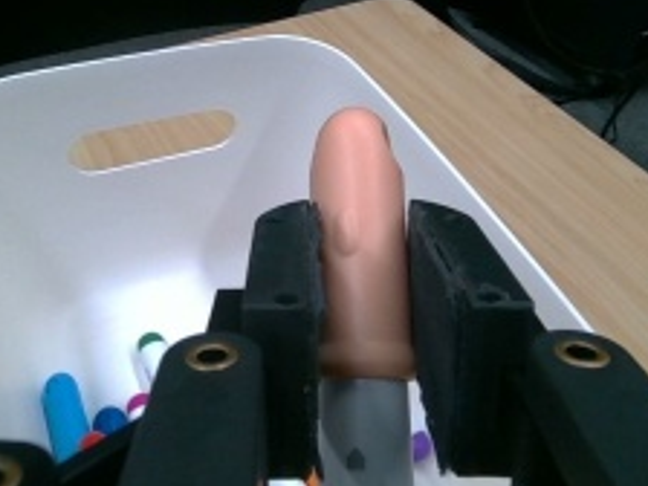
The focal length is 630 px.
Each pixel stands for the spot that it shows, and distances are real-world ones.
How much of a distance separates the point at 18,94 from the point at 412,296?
0.209 m

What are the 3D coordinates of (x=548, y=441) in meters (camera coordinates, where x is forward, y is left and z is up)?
(0.064, -0.022, -0.020)

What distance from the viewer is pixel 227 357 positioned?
70 mm

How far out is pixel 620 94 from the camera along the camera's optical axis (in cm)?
171.1

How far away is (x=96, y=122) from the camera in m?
0.267

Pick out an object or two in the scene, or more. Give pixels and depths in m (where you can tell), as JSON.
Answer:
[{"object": "peach-orange cap", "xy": [360, 221], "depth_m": 0.102}, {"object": "grey barrel", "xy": [363, 470], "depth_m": 0.088}, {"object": "slot handle", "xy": [151, 137]}]

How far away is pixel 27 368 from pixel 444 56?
0.440 m

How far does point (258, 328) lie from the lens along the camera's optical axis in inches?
2.88

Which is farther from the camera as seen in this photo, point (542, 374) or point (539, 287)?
point (539, 287)

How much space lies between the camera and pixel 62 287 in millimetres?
316

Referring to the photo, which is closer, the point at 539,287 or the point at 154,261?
the point at 539,287

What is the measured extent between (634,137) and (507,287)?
173.3 cm

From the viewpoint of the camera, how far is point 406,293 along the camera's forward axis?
0.098 metres

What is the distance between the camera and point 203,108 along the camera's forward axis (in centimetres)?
28.5

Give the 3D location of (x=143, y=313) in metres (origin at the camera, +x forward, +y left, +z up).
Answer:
(0.345, 0.099, -0.039)

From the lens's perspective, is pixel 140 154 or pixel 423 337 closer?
pixel 423 337

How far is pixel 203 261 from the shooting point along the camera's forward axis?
1.161 ft

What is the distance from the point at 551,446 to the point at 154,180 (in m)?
0.268
